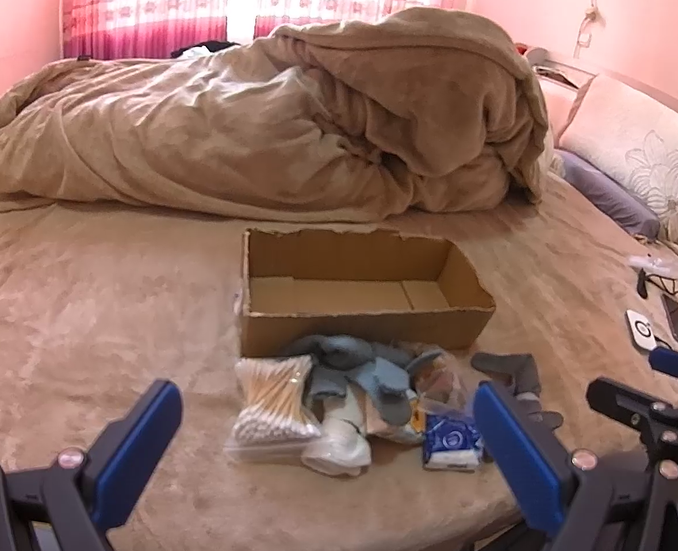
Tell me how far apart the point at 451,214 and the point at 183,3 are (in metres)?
2.62

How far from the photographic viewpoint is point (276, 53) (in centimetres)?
58.0

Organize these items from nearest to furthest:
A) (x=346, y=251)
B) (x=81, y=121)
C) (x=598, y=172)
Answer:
1. (x=346, y=251)
2. (x=81, y=121)
3. (x=598, y=172)

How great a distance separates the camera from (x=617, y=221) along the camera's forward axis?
87.7 centimetres

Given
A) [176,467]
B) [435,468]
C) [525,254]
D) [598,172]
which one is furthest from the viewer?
[598,172]

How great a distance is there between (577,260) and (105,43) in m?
3.15

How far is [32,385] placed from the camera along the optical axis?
0.24 meters

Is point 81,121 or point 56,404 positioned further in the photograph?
point 81,121

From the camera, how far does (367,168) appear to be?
0.57m

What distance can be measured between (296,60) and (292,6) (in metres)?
2.26

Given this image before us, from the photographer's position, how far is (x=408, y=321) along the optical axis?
0.32m

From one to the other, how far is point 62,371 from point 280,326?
0.23 m

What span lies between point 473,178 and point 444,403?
1.584ft

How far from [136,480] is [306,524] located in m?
0.20

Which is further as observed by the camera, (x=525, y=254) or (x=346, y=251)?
(x=525, y=254)

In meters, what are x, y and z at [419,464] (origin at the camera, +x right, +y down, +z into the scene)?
(0.073, 0.167, 0.276)

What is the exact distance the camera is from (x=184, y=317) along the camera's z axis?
34.8 centimetres

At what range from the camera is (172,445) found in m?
0.24

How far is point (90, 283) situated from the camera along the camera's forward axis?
0.36 metres

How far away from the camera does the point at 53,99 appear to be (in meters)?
0.46

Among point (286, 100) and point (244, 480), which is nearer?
point (244, 480)

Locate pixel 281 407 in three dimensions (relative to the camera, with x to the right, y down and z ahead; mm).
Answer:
(-45, 103, 261)

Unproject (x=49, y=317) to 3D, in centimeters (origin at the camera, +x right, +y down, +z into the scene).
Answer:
(-33.3, 4.6, 30.4)
